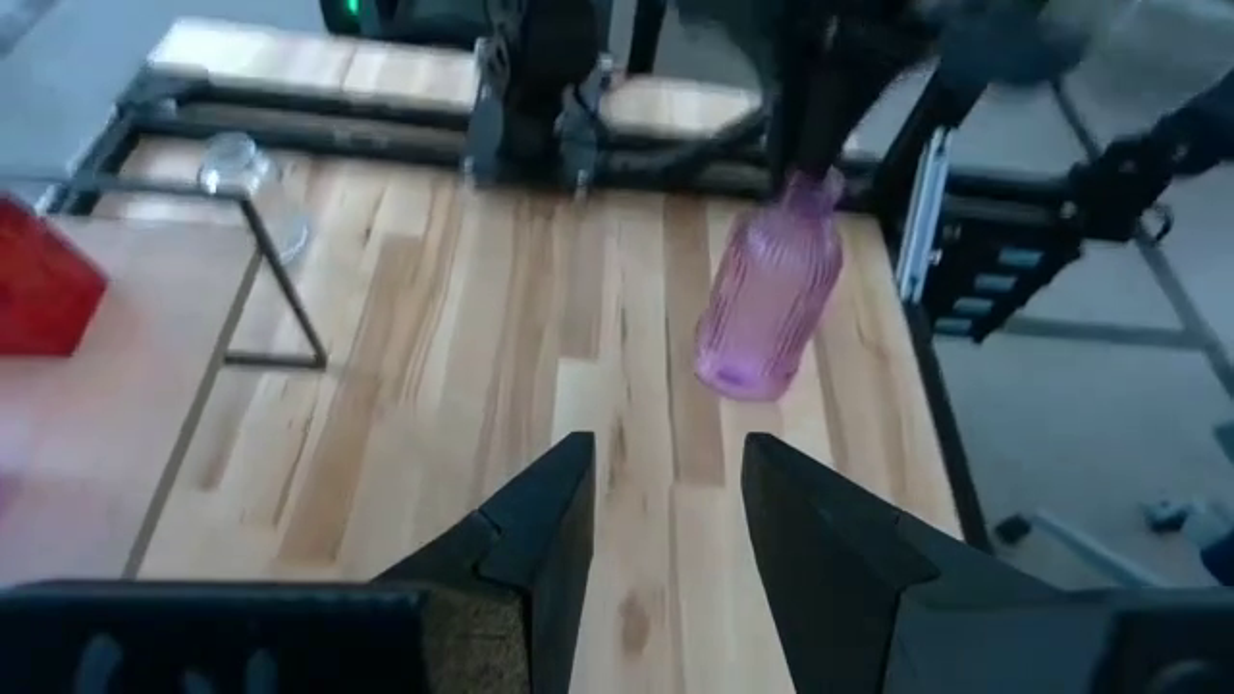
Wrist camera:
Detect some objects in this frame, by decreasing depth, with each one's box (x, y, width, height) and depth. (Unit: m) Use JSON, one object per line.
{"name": "black metal rack", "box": [0, 118, 328, 252], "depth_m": 0.517}
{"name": "clear glass", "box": [199, 133, 113, 133], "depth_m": 0.465}
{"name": "red plastic container", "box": [0, 197, 106, 160], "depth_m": 0.296}

